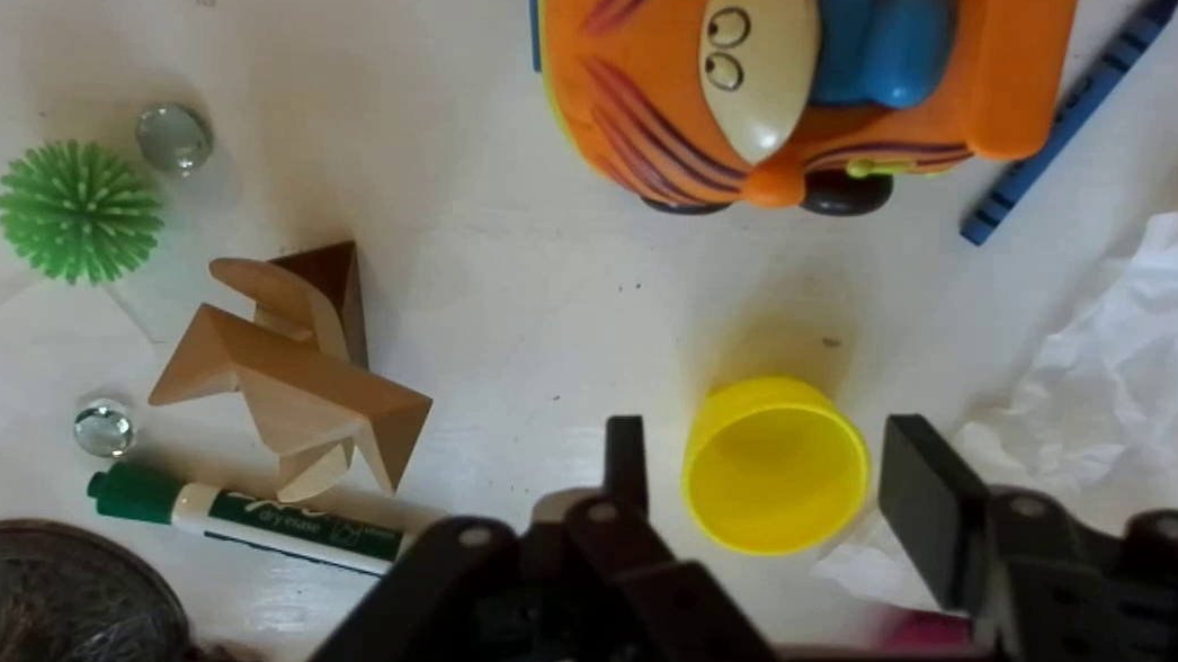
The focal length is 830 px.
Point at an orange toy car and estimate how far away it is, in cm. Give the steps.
Position in the image: (795, 51)
Edges: (545, 81), (1059, 81)
Span in the image = 1059 - 545 = 514 px
Physical span ~ 11.4 cm
Distance from the camera = focal length * physical span / span in the image = 830 * 11.4 / 514 = 18.4 cm
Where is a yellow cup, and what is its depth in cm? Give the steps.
Position in the image: (777, 476)
Edges: (775, 375), (775, 554)
Span in the image = 554 - 375 = 179 px
Physical span ~ 6.0 cm
Distance from the camera = focal length * physical span / span in the image = 830 * 6.0 / 179 = 27.8 cm
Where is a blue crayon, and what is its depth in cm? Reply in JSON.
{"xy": [1078, 110], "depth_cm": 23.8}
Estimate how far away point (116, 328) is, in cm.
26.6
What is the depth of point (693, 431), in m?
0.271
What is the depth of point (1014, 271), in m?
0.266
